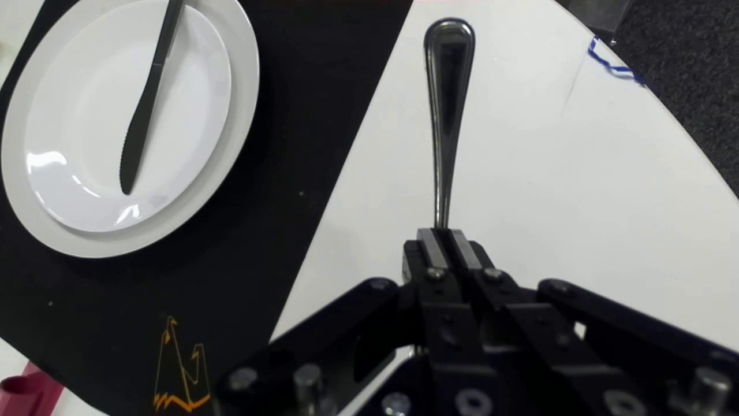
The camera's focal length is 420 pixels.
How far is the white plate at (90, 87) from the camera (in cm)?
32.6
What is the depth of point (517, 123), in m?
0.267
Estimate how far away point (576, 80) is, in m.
0.261
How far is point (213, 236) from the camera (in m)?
0.313
